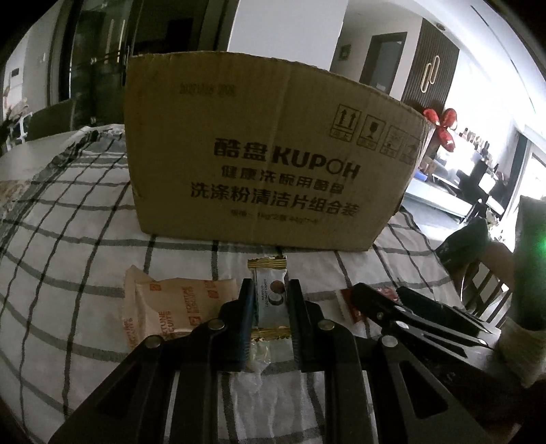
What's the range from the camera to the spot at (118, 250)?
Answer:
0.152 m.
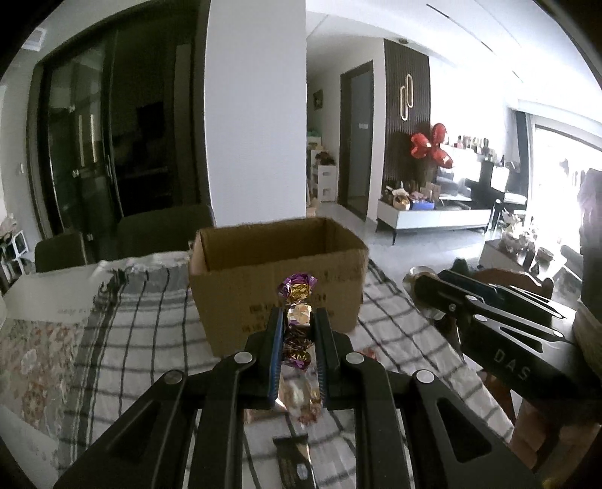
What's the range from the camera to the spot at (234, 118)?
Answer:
1.103 m.
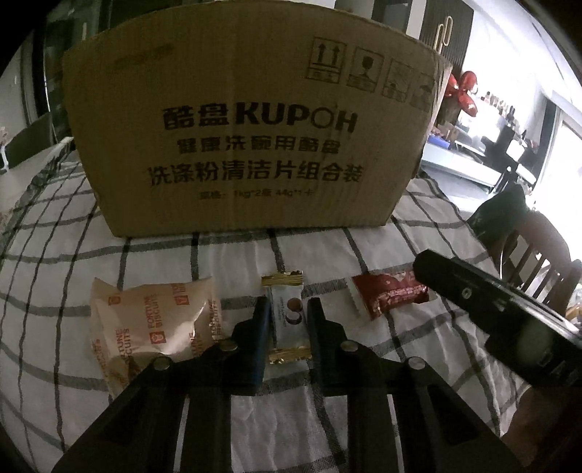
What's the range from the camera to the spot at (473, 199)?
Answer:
1.962 m.
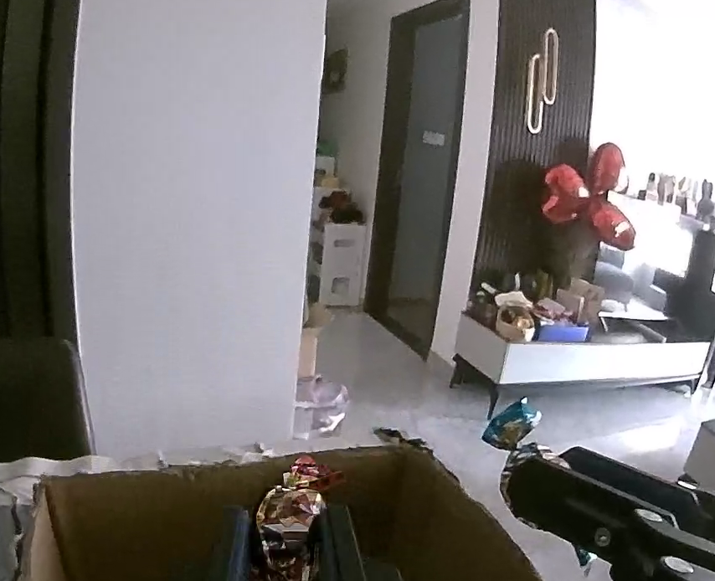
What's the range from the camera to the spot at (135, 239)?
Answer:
1.152 m.
